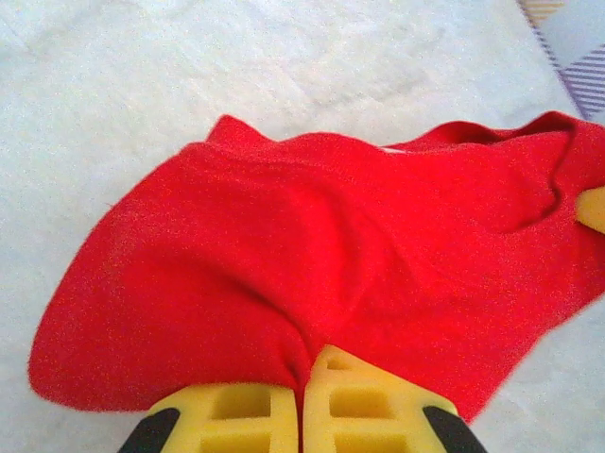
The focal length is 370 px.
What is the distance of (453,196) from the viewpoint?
136 mm

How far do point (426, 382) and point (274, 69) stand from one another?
0.737 feet

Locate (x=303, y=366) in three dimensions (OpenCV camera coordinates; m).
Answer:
(0.001, 0.027, 0.072)

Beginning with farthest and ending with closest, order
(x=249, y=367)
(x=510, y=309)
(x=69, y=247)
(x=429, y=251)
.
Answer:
1. (x=69, y=247)
2. (x=510, y=309)
3. (x=429, y=251)
4. (x=249, y=367)

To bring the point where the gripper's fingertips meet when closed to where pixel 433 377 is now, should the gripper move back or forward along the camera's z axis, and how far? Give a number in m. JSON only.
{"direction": "forward", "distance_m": 0.034}

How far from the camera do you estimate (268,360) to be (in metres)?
0.069

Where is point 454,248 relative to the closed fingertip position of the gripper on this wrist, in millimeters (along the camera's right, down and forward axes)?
(52, -28, 32)

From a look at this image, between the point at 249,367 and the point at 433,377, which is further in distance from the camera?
the point at 433,377

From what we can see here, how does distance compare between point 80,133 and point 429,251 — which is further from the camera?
point 80,133

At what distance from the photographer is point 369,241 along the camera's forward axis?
9.2cm

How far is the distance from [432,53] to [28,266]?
1.282 feet

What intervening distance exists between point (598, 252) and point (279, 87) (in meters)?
0.212

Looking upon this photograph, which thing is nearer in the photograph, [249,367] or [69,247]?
[249,367]

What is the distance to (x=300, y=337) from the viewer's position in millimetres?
73

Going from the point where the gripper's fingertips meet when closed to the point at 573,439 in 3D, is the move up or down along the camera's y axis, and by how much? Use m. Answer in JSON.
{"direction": "down", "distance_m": 0.124}

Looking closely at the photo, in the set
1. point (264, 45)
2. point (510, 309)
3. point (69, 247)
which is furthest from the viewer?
point (264, 45)

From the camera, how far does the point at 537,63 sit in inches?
19.97

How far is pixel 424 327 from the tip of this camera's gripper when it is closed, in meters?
0.048

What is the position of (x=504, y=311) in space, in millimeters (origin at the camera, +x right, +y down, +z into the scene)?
(79, 32, 140)

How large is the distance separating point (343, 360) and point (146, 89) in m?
0.195

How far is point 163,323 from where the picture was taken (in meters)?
0.073

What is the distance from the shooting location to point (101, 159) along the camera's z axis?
0.185 m

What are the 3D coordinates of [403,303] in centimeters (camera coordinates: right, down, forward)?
(3.1, 2.2, 10.9)

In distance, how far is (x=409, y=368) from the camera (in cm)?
12.0

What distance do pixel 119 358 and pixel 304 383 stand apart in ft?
0.123

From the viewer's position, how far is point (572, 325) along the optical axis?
32.8 cm

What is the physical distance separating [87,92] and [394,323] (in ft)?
0.624
